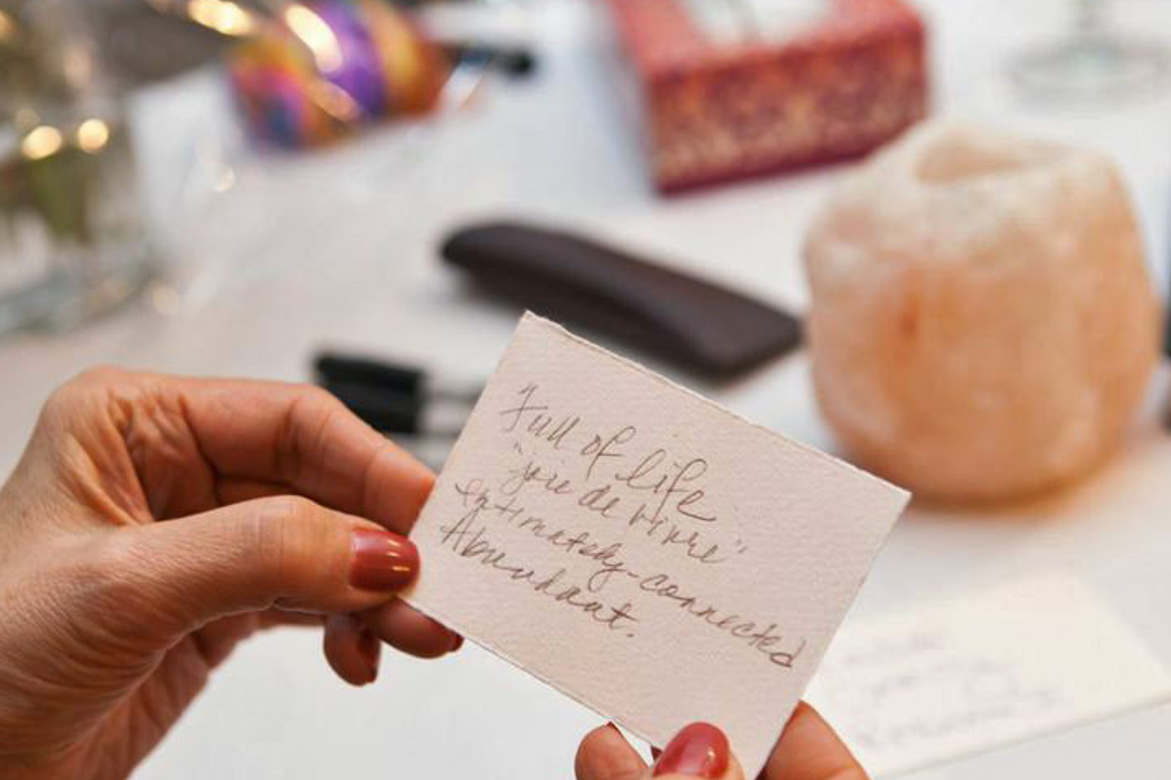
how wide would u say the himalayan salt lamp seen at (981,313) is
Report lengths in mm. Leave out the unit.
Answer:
96
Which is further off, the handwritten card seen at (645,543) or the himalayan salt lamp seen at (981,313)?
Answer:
himalayan salt lamp
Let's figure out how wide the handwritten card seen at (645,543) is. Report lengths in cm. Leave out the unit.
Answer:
8.6
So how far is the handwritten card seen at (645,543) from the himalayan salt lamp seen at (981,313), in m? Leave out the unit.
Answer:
0.146
